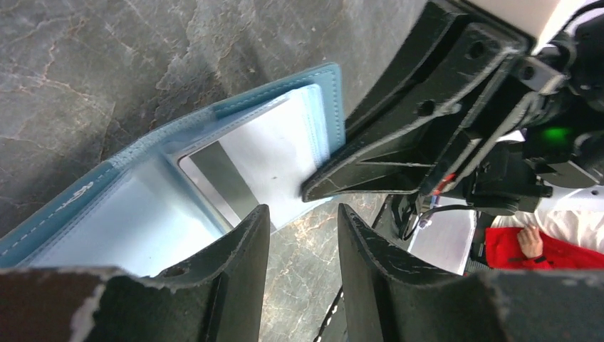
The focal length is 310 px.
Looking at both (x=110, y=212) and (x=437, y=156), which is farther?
(x=437, y=156)

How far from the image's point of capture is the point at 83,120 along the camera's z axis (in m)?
0.12

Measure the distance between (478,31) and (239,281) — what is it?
5.67 inches

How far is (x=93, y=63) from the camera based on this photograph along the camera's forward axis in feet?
0.40

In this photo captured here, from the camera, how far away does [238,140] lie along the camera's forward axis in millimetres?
127

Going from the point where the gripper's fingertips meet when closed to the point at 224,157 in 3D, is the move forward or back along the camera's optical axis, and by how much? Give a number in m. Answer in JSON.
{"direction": "back", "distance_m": 0.020}

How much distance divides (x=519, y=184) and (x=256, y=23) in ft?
1.09

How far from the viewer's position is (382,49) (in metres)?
0.32

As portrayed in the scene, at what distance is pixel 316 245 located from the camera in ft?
0.87

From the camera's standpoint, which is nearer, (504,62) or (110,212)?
(110,212)

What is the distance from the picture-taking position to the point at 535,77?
0.455 ft

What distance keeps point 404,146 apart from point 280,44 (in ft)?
0.34

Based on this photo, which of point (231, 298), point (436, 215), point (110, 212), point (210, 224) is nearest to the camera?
point (231, 298)

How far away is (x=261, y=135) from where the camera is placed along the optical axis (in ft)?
0.43

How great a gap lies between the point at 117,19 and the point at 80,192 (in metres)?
0.07

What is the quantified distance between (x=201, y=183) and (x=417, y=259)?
0.09 meters

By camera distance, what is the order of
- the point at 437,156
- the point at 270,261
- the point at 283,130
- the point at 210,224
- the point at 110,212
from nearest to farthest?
the point at 110,212 → the point at 283,130 → the point at 210,224 → the point at 437,156 → the point at 270,261

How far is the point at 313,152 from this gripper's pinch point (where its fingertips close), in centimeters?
3.0

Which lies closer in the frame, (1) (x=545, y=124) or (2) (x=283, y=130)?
(2) (x=283, y=130)

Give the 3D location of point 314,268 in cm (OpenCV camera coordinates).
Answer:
(0.6, 8.3, 26.6)

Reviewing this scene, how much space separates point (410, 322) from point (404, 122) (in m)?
0.12

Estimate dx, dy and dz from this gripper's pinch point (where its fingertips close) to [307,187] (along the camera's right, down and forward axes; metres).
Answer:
(0.002, -0.010, 0.021)

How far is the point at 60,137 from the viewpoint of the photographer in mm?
117

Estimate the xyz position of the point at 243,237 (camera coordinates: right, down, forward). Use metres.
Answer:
(-0.020, 0.021, 0.099)

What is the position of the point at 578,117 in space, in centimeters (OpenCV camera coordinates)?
(19.5, -3.9, 21.9)

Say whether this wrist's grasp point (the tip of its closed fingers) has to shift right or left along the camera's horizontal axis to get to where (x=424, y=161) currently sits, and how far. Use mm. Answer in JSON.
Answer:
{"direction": "right", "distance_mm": 73}

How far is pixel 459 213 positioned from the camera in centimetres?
71.2
